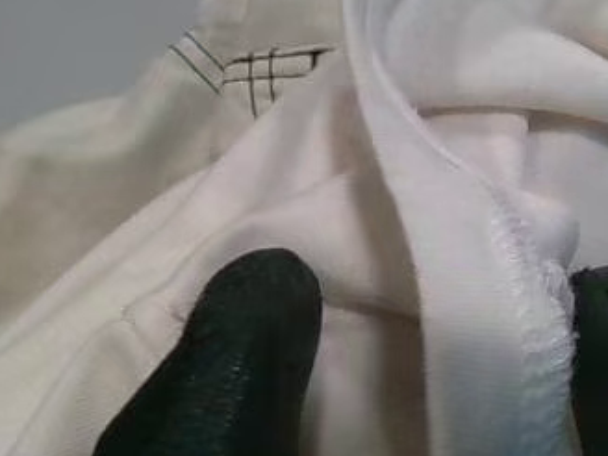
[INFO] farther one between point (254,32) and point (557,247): point (254,32)
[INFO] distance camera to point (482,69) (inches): 4.5
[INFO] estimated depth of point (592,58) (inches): 4.3
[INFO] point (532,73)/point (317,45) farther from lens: point (317,45)
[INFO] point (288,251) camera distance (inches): 4.0
